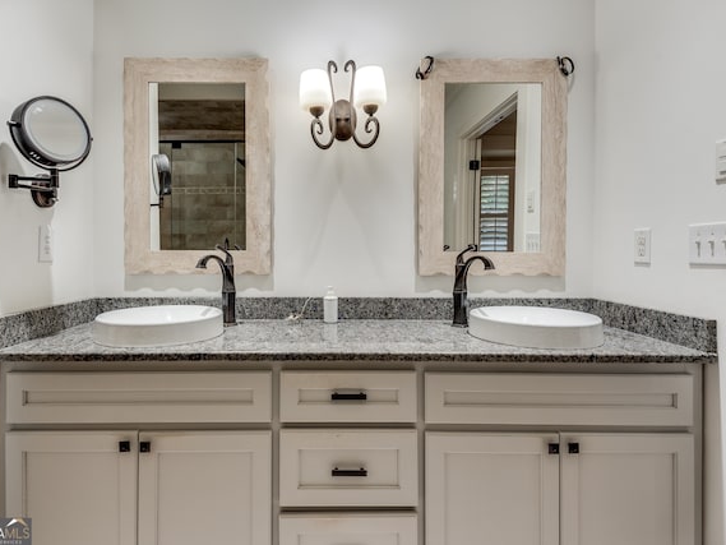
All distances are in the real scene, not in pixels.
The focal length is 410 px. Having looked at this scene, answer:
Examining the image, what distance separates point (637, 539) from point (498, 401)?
53 centimetres

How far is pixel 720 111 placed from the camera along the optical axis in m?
1.11

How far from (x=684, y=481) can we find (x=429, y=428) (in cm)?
71

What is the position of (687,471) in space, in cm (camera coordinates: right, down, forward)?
(89, 55, 115)

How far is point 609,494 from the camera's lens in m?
1.15

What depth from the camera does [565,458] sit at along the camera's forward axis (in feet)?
3.77

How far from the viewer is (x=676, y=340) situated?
4.06 feet

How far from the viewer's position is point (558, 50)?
5.46 feet

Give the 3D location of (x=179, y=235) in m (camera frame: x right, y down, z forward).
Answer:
(-0.73, -0.15, 1.64)

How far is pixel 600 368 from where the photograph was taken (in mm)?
1175

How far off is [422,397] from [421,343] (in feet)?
0.52

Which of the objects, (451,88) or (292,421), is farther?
(451,88)

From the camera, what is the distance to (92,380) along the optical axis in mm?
1141

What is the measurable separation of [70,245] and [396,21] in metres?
1.51

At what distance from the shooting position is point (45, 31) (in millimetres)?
1355

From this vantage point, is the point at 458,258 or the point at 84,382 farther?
the point at 458,258

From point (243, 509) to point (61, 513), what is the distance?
496 millimetres

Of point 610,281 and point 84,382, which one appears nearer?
point 84,382

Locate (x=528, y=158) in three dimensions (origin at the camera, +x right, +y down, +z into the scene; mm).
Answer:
(655, -449, 1646)

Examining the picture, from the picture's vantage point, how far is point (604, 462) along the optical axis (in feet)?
3.79

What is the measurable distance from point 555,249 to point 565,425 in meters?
0.75
